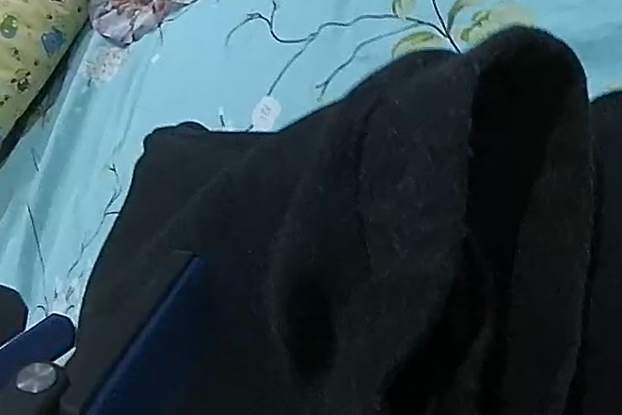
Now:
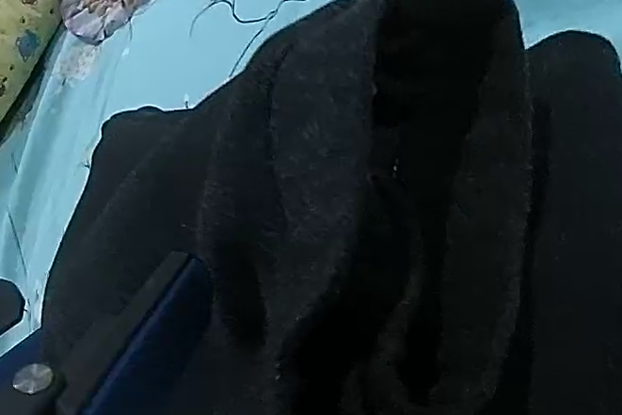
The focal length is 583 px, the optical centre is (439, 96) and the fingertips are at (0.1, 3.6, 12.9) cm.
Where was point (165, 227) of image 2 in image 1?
[228, 252]
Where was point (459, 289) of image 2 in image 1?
[520, 327]
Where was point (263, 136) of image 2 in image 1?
[353, 183]
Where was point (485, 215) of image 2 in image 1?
[550, 263]
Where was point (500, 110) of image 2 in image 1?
[565, 167]
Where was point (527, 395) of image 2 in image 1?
out of view
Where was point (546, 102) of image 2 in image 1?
[601, 158]
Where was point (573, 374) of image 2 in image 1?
[614, 403]
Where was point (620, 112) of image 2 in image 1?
out of view
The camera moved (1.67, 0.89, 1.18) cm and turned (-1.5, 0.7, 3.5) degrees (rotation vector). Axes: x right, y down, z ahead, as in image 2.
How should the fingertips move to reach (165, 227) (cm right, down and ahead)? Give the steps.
Same point in image 1: (228, 252)
Lens distortion: too large to triangulate
Estimated depth: about 16.9 cm
Right of the camera: about -8.8 cm
Down from the camera: about 4.2 cm
From the fingertips = (right, down, depth) - fingertips = (-8.8, 4.2, 16.9) - (0.1, 3.6, 12.9) = (-8.9, 0.6, 4.0) cm
If I closed now, would that point be between the fingertips? no
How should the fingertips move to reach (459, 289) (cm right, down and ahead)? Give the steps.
Same point in image 1: (520, 327)
Lens distortion: too large to triangulate
Estimated depth: about 12.0 cm
Right of the camera = (x - centre x) * depth / focal length = (459 - 439) * 12.0 / 583 = 0.4 cm
Down from the camera = (y - centre y) * depth / focal length = (289 - 96) * 12.0 / 583 = 4.0 cm
From the fingertips = (right, down, depth) - fingertips = (0.4, 4.0, 12.0) - (0.1, 3.6, 12.9) = (0.3, 0.4, -0.9) cm
If I closed now, would that point be between the fingertips? yes
